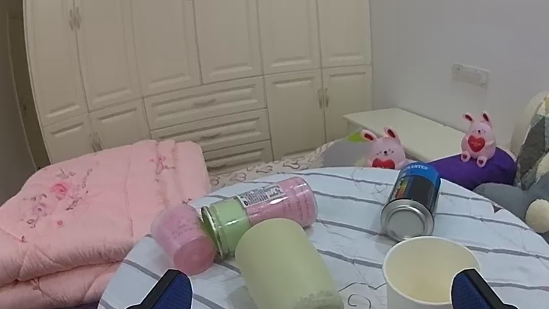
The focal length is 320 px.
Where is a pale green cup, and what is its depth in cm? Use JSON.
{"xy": [288, 279], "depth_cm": 24.6}
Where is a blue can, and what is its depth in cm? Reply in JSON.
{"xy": [407, 215], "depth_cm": 34.8}
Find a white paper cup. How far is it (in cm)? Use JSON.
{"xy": [421, 268], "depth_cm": 23.5}
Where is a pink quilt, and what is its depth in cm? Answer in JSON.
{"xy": [52, 247], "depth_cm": 60.5}
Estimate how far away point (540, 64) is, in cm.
92.4
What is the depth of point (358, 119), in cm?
174.5
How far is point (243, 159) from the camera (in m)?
2.071
